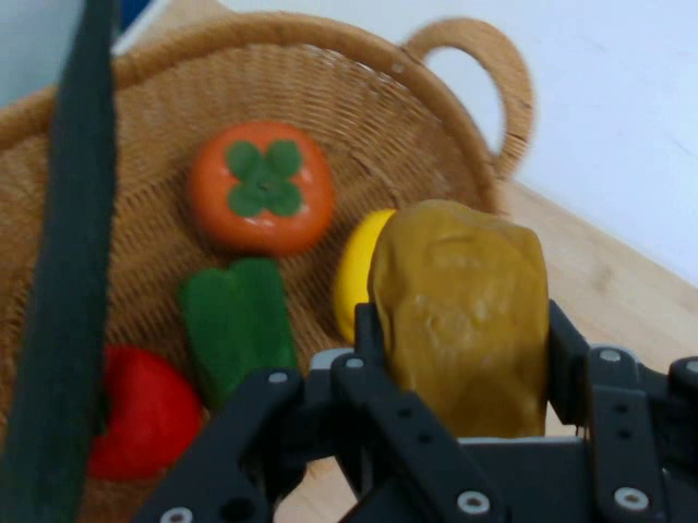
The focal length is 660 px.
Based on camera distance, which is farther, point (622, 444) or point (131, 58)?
point (131, 58)

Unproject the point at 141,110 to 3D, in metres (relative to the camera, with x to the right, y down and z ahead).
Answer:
(-0.134, -0.097, 0.426)

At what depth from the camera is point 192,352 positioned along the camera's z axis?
0.36 metres

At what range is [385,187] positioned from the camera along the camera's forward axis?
465 mm

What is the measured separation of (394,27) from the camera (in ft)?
1.72

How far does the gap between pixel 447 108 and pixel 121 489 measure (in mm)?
307

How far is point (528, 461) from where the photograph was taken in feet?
0.37

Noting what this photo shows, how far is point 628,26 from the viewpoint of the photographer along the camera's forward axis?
556mm

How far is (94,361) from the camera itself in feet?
1.06

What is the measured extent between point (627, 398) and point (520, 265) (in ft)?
0.19

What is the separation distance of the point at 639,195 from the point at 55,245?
402mm

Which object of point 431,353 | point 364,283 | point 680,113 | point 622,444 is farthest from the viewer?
point 680,113

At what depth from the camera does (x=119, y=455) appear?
33.3 cm

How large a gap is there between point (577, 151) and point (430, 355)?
392mm

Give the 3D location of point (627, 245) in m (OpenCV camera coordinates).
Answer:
(0.201, -0.011, 0.482)

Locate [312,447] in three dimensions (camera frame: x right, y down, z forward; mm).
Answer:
(-8, 40, 142)

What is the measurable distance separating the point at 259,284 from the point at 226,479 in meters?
0.27

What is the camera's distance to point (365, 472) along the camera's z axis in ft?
0.42

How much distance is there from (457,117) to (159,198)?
205mm

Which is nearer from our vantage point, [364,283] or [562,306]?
[364,283]

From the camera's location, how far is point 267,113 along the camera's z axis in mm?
461

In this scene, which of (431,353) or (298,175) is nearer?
(431,353)

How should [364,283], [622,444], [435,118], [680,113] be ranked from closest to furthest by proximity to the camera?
[622,444] < [364,283] < [435,118] < [680,113]
